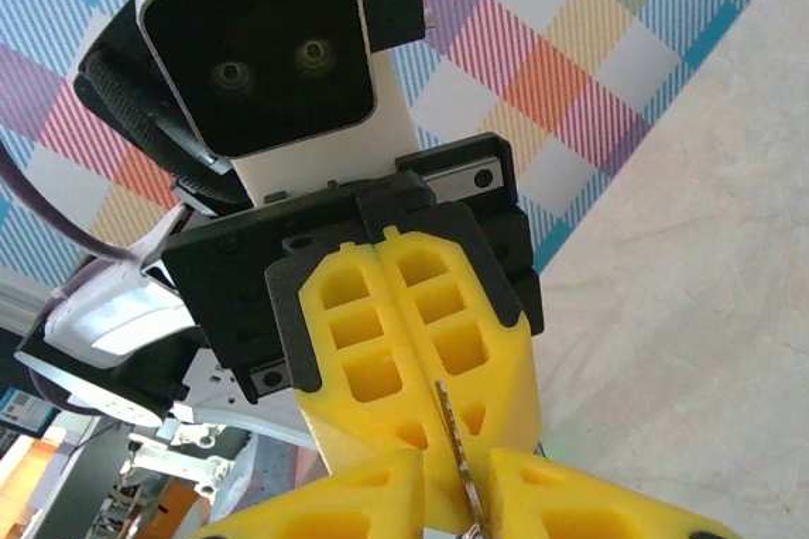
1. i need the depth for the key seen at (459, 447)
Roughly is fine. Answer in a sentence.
The depth is 4 inches.
